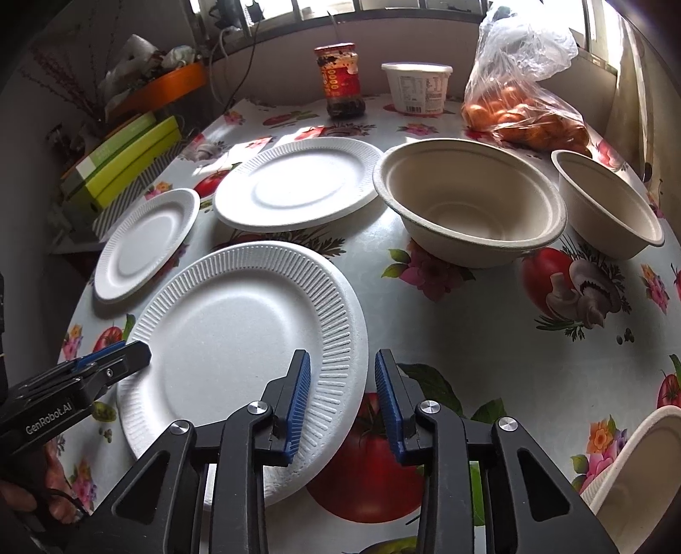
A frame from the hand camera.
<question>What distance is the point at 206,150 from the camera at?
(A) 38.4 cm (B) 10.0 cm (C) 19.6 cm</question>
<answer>A</answer>
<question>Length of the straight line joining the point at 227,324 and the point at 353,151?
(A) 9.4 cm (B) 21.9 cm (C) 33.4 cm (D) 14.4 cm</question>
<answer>B</answer>
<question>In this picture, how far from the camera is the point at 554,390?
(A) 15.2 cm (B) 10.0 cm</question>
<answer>B</answer>
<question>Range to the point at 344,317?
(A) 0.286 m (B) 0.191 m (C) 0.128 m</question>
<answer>C</answer>
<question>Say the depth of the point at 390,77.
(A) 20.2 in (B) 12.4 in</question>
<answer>B</answer>
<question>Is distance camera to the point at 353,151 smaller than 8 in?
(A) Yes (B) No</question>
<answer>B</answer>
